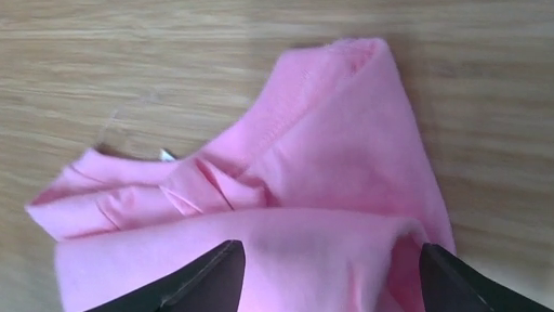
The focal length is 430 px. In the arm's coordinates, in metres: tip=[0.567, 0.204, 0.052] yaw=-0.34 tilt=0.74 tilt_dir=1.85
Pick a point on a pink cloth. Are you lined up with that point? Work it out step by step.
Pink cloth: at (314, 156)
Going straight down, the gripper lands at: (329, 250)
Error right in the image ≈ -0.014 m
Error up in the image ≈ 0.030 m
Image right, in the arm's axes = (cos(yaw), sin(yaw)) = (cos(-0.34), sin(-0.34)) = (0.943, -0.333)
Image up, in the arm's axes = (-sin(yaw), cos(yaw)) = (0.333, 0.943)
Move = error right × image right + error up × image up = -0.014 × (0.943, -0.333) + 0.030 × (0.333, 0.943) = (-0.003, 0.033) m
Target = tip + move = (0.567, 0.204) + (-0.003, 0.033) = (0.564, 0.237) m
Length of the move = √((-0.003)² + 0.033²) = 0.033 m
Lined up (within 0.02 m)? 0.033 ≥ 0.02, so no
